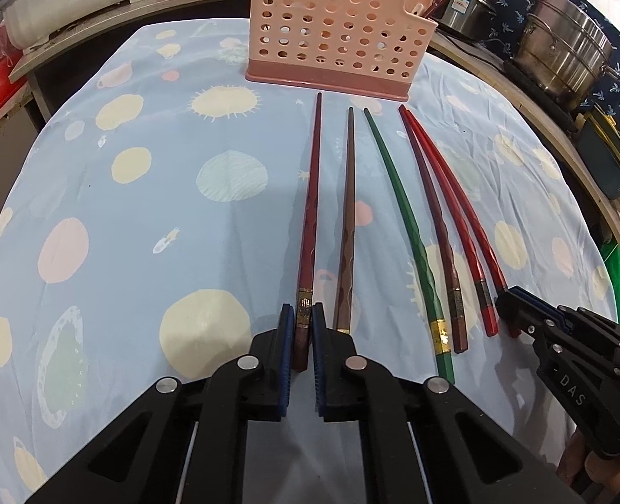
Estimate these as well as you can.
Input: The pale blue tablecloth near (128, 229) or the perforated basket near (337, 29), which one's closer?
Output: The pale blue tablecloth.
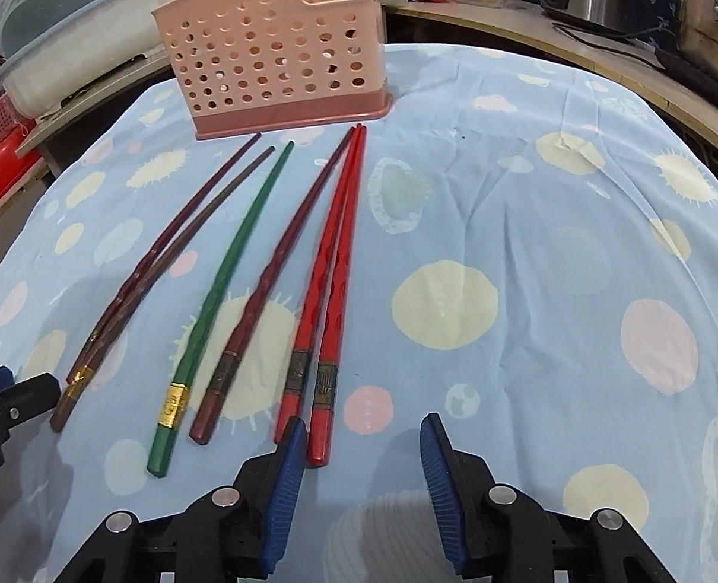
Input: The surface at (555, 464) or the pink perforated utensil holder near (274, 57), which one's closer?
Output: The surface at (555, 464).
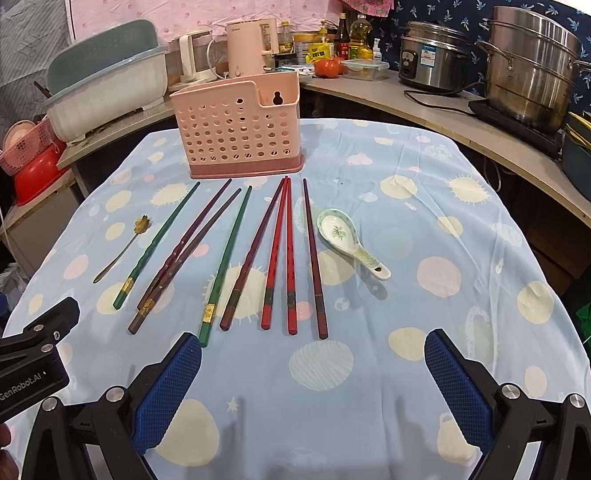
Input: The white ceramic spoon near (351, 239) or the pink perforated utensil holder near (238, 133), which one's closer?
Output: The white ceramic spoon.
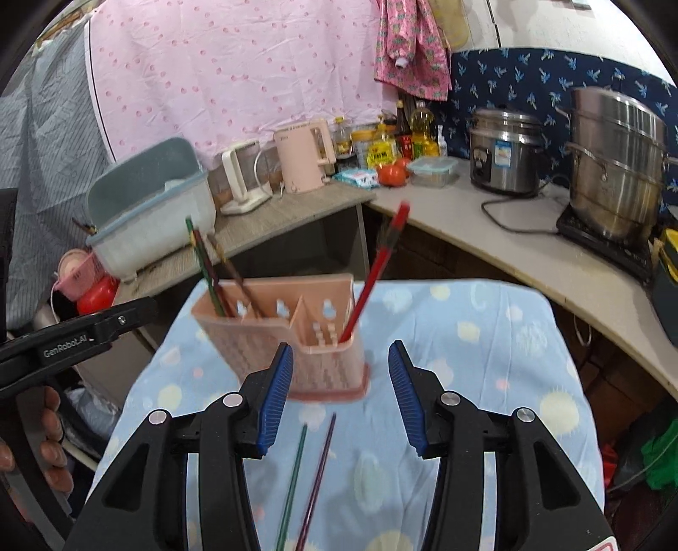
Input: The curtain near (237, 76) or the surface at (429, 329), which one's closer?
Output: The surface at (429, 329).
